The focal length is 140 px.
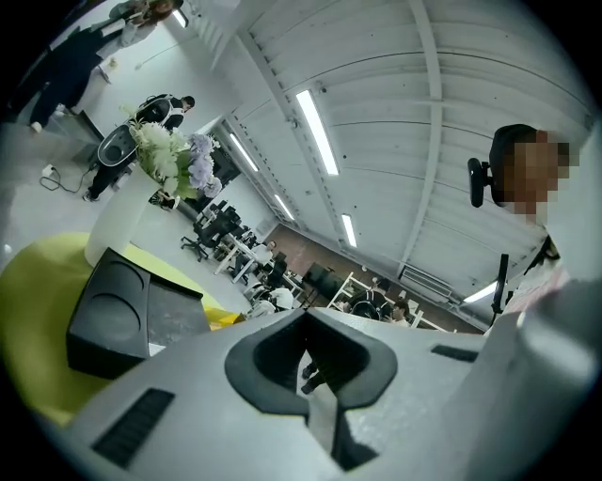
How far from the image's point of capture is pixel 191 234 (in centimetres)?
311.3

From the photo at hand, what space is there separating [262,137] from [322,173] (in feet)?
5.931

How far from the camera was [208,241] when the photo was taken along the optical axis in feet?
7.765

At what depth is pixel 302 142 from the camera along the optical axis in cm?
228.7

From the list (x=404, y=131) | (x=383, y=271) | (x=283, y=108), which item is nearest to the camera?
(x=404, y=131)

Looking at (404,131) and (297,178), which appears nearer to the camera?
(404,131)

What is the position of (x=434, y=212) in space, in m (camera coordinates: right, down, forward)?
(2.046, -0.413, 1.717)

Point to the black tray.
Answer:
(114, 315)

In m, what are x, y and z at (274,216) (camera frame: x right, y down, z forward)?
(-1.040, -0.861, 5.243)

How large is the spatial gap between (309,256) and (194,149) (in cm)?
480.4

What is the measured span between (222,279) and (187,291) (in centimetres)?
266.5

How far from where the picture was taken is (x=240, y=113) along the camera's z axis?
262.2 cm

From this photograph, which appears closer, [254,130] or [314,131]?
[314,131]

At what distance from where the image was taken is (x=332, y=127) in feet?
5.858

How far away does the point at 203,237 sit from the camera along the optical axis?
2287mm

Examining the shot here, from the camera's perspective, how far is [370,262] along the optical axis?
428.3 centimetres

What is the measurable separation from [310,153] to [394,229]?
230.3 centimetres

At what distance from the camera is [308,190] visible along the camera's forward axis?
3.751 metres
